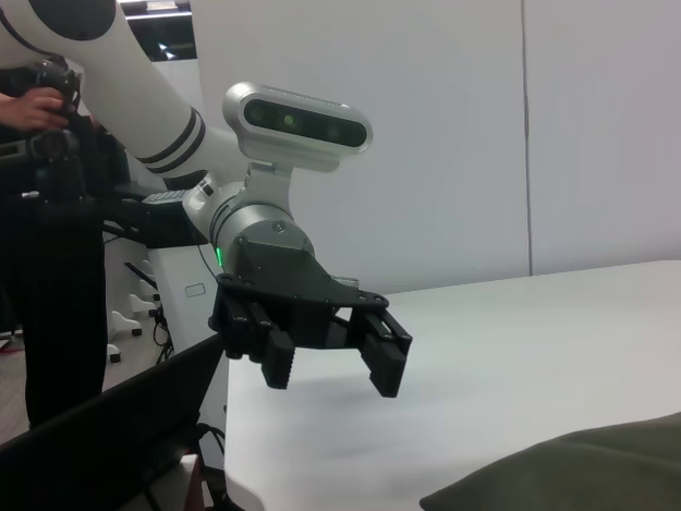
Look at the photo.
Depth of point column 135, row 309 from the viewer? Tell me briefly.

Somewhere near 351.4 cm.

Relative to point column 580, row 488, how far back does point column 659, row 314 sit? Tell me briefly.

32.6 cm more distance.

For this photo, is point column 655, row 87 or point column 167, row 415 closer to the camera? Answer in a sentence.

That would be point column 167, row 415.

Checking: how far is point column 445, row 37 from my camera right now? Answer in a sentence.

It's roughly 79.4 cm from the lens.

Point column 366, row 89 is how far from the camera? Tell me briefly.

About 79.6 cm from the camera.

